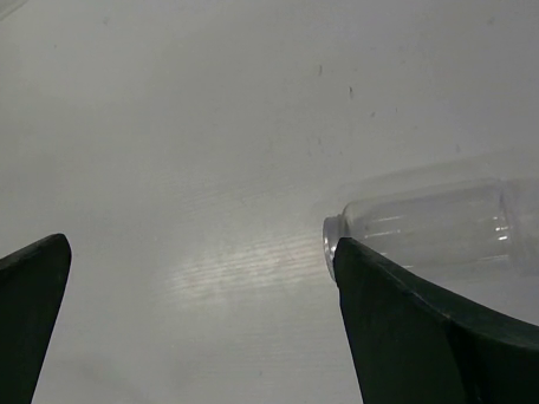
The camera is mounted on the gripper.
Q1. Relative to the TCP, is the bottle at (484, 227) off to the right? Answer in JSON.
A1. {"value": true}

Q2. Measured only along the gripper's pointing direction, how far away from the fingertips is the bottle at (484, 227) (centimetres)? Answer in JSON.
A2. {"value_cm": 12.5}

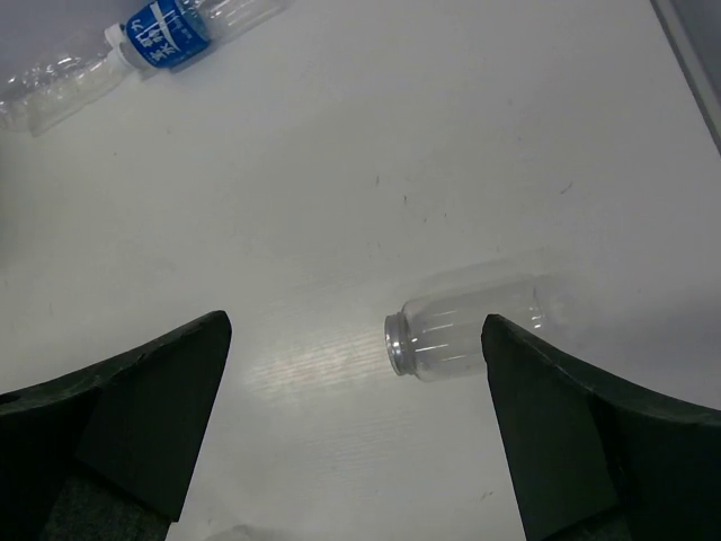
Q3. Relative to the TCP, is the bottle at (434, 335) off to the right? Answer in JSON.
A3. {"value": true}

Q4. Measured only along the gripper's pointing direction, how far away from the fingertips is the bottle at (434, 335) (centimetres)? Answer in JSON.
A4. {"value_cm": 13.4}

